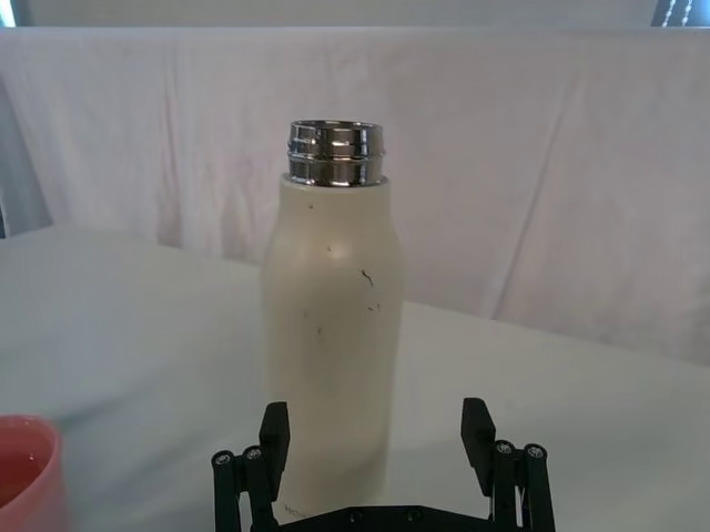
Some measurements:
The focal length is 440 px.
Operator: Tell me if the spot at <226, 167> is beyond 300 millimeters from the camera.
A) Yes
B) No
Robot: A
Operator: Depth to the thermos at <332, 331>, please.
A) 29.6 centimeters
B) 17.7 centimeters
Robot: B
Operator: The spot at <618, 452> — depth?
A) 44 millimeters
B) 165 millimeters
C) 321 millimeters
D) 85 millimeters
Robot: C
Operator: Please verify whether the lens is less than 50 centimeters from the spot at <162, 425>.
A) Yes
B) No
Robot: A
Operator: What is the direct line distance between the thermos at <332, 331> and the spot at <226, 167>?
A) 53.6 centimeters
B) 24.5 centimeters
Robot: A
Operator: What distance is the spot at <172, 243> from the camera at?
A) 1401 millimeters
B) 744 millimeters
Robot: B
